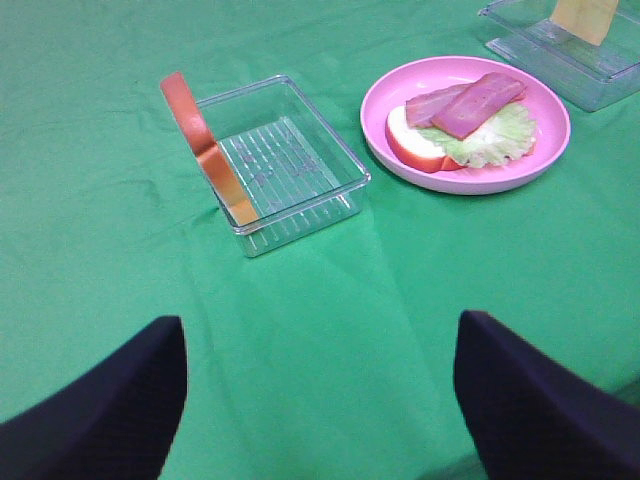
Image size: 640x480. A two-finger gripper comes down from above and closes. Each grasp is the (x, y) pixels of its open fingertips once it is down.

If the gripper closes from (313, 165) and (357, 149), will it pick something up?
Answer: Yes

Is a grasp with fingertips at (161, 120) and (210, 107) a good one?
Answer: No

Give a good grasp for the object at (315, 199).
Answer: [[304, 156], [347, 137]]

